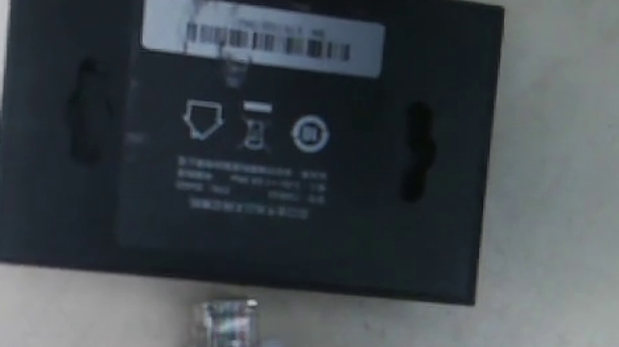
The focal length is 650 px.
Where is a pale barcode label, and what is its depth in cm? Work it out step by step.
Pixel: (186, 25)
Edge pixels: (143, 19), (381, 53)
Apparent span = √((381 − 143)² + (53 − 19)²) = 240 px
True span ≈ 3.8 cm
Distance from the camera = focal length × true span / apparent span = 650 × 3.8 / 240 = 10.3 cm
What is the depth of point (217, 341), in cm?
11.3
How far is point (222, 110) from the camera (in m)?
0.102
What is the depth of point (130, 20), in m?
0.100
